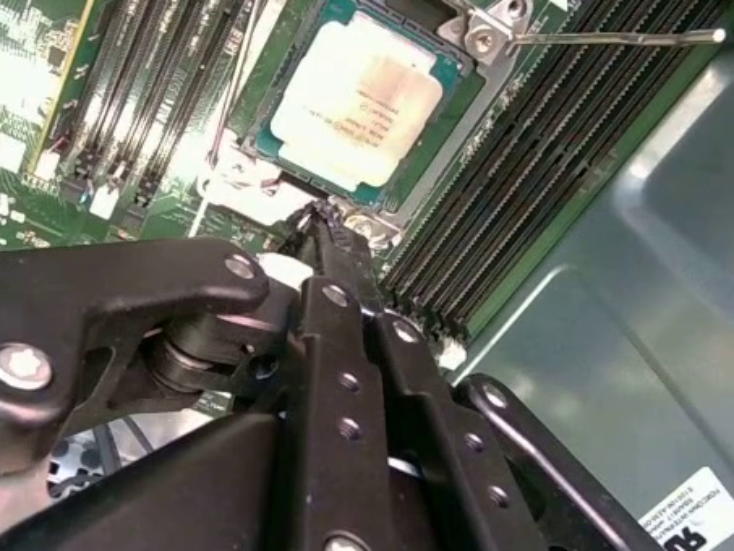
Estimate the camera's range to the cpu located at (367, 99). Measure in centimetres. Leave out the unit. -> 19.6
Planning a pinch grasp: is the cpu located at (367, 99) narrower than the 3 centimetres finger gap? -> no
